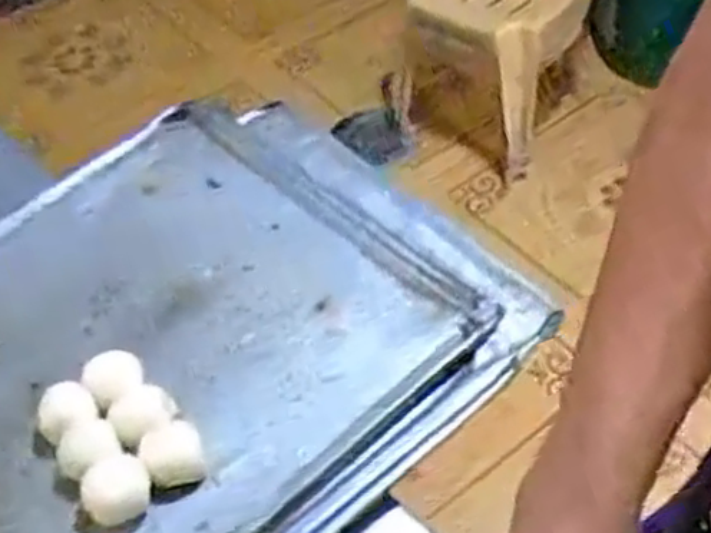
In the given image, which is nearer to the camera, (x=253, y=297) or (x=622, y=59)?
(x=253, y=297)

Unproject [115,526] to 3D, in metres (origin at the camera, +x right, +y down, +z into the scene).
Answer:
(-0.138, 0.150, 0.551)

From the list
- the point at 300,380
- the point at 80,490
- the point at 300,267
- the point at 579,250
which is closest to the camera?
the point at 80,490

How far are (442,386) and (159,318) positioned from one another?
0.197 meters

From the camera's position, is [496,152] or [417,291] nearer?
[417,291]

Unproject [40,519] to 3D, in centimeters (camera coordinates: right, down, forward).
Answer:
(-18.4, 14.8, 56.0)

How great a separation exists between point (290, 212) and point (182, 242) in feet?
0.262

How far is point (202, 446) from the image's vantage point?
0.574 m

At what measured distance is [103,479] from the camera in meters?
0.549

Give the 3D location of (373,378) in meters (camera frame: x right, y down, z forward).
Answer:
(0.011, 0.070, 0.592)

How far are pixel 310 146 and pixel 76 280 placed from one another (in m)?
0.207

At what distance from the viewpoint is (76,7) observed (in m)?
1.825

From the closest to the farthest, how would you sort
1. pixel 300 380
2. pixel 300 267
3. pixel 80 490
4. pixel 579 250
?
1. pixel 80 490
2. pixel 300 380
3. pixel 300 267
4. pixel 579 250

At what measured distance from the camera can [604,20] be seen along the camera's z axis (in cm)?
173.8

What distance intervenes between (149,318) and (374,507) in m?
0.200

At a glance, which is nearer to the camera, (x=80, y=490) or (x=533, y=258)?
(x=80, y=490)

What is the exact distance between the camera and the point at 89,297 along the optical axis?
0.652 meters

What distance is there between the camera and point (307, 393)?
1.957 feet

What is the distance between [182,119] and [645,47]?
1279 millimetres

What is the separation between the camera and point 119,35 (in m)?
1.890

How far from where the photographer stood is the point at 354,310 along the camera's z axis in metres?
0.632

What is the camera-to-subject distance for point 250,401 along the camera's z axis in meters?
0.595

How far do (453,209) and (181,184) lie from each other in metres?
1.167
